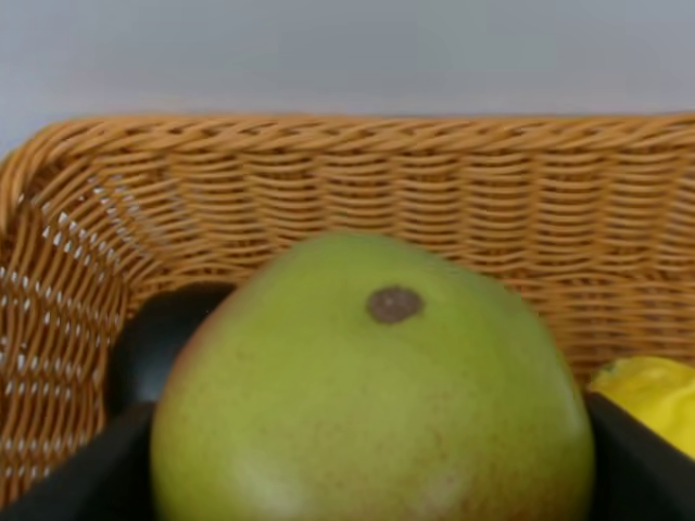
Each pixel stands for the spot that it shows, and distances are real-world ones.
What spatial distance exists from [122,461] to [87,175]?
145mm

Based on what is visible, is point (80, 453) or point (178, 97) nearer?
point (80, 453)

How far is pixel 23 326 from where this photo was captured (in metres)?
0.20

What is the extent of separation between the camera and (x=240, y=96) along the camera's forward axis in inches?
9.12

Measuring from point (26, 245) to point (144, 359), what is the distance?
0.06 m

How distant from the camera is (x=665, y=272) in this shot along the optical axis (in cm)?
24.8

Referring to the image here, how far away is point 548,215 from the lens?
23.3 cm

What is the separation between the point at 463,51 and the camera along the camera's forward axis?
8.51 inches

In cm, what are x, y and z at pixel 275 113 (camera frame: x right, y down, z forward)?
(-2.6, -5.4, 23.5)

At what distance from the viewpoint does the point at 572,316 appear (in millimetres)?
244

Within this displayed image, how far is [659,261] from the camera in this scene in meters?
0.24

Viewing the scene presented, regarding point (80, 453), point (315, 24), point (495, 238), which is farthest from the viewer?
point (495, 238)

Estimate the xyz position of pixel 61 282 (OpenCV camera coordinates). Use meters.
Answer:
(-0.096, 0.006, 0.221)

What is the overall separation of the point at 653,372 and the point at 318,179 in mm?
122

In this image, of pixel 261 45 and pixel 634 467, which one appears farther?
pixel 261 45

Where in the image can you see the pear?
[369,391]

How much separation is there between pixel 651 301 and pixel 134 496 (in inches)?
8.00

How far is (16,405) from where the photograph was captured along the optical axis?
0.20 metres
